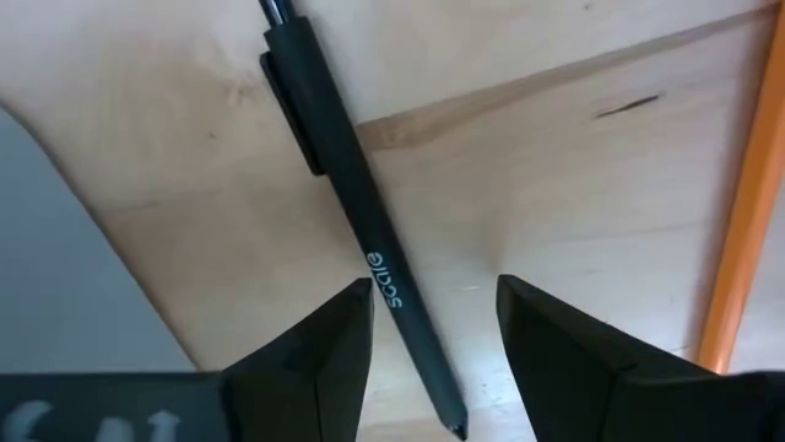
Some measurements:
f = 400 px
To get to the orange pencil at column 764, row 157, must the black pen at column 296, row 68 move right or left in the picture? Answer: Right.
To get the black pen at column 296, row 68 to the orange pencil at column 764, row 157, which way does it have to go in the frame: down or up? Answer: Down.
